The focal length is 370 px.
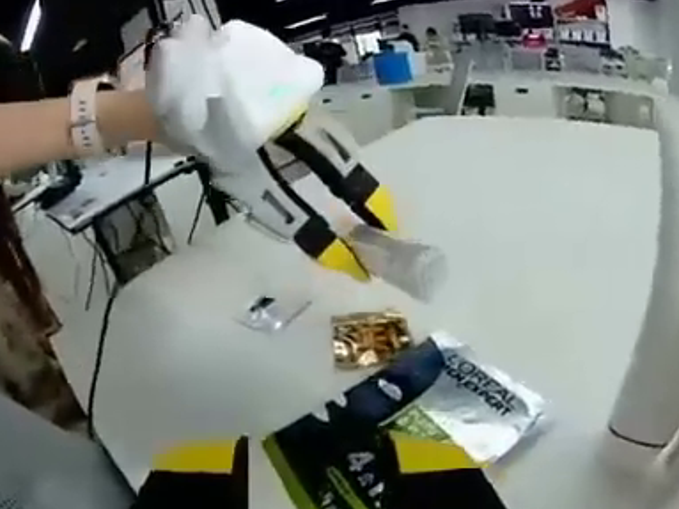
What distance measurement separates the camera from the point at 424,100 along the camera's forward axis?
2.62m

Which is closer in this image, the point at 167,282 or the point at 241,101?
the point at 241,101

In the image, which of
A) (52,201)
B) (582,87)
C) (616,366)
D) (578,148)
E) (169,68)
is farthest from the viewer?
(582,87)

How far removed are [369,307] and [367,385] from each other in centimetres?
9.4

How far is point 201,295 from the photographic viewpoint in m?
0.41

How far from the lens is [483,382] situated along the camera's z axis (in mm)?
227

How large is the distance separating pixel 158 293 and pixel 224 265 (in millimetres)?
95

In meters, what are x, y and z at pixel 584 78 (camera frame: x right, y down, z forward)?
(1.854, -1.331, 2.144)

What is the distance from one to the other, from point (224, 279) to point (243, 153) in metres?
0.29

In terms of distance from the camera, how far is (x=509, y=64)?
3.42 meters

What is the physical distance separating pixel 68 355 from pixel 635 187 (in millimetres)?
821

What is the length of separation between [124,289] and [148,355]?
189 mm

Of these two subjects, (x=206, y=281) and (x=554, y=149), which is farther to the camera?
(x=554, y=149)

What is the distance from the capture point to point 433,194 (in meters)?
0.54

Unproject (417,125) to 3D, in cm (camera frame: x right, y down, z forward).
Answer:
(23.3, -38.4, 104.8)

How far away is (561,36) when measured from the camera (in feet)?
11.85

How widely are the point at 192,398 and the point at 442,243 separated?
0.30 metres

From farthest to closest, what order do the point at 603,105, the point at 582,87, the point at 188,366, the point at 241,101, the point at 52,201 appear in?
the point at 603,105 → the point at 582,87 → the point at 52,201 → the point at 188,366 → the point at 241,101

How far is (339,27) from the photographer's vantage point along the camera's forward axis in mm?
4795

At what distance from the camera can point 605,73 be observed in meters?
3.19

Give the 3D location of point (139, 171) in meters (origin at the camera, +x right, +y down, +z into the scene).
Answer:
(-0.341, -0.147, 0.566)

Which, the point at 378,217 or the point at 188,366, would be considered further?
the point at 188,366

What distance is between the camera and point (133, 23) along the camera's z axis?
10.926 ft
